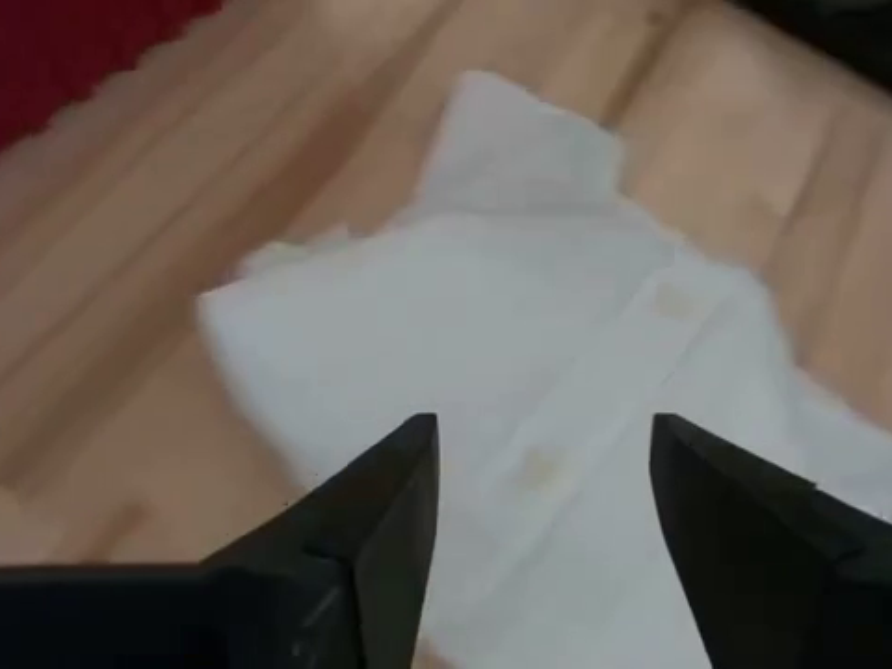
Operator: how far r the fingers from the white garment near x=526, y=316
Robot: About 17.1 cm.
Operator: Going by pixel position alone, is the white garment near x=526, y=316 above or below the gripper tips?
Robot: Above.
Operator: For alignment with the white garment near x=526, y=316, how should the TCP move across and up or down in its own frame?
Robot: 0.1 cm to the right, 2.9 cm down.
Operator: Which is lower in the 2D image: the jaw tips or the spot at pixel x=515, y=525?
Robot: The spot at pixel x=515, y=525.
